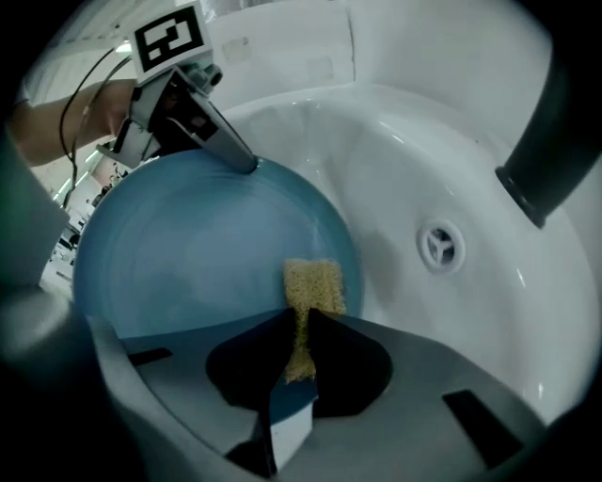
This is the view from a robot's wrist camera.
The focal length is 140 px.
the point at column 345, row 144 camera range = 130 millimeters
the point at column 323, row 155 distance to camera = 192 millimeters
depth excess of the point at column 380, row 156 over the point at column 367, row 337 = 29 millimeters
